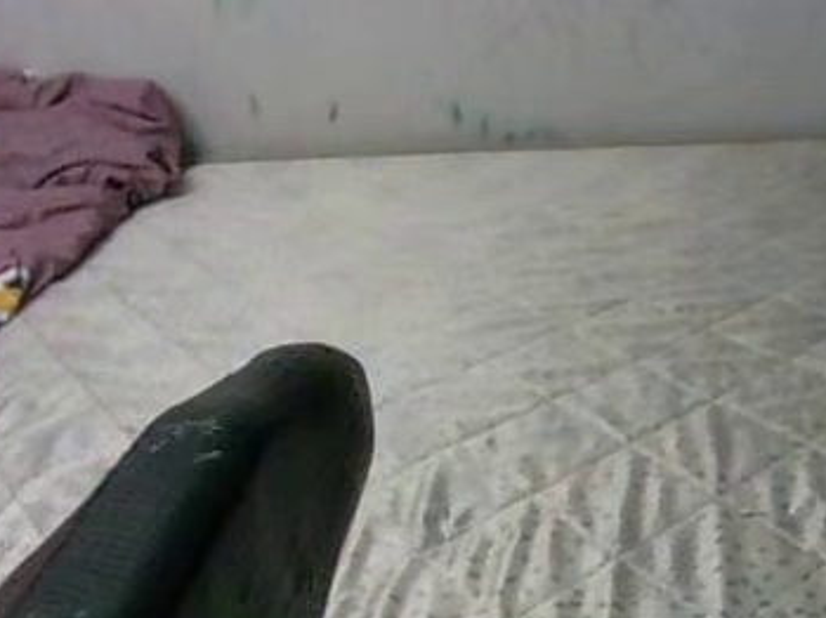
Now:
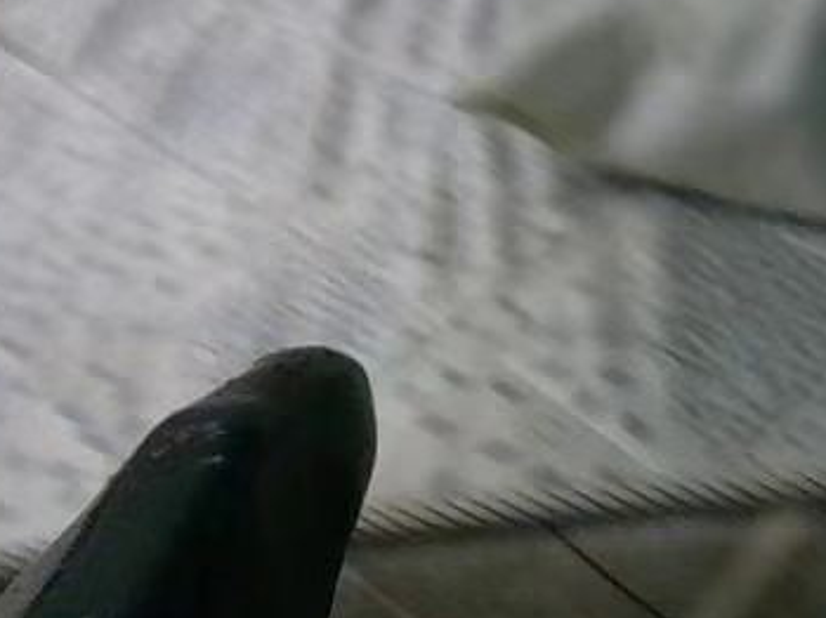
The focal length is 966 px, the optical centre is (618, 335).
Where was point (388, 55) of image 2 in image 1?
out of view
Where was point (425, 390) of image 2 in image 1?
out of view
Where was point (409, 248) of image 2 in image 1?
out of view
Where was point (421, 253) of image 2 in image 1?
out of view
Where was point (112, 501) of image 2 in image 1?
on the gripper
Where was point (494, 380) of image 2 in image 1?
out of view
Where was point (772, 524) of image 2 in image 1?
out of view
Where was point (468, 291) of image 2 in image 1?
out of view
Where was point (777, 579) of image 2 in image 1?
out of view
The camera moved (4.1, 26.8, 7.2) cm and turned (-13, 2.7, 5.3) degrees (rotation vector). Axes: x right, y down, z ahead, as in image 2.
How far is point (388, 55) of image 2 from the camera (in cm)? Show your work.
Match in image 1: out of view, so can't triangulate
Depth by eye ≈ 42.0 cm
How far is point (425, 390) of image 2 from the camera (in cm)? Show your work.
Match in image 1: out of view, so can't triangulate
Depth by eye ≈ 27.1 cm
